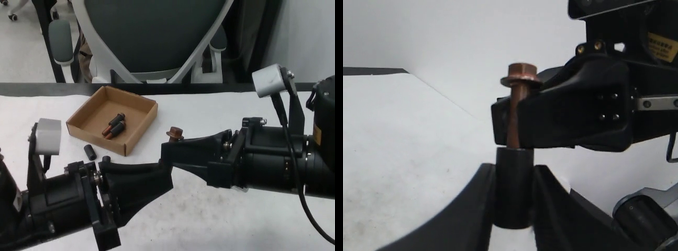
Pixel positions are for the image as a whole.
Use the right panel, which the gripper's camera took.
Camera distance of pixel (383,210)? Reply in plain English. In this image, the depth of pixel (383,210) is roughly 0.346 m.
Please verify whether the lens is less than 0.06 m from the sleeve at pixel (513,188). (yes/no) no
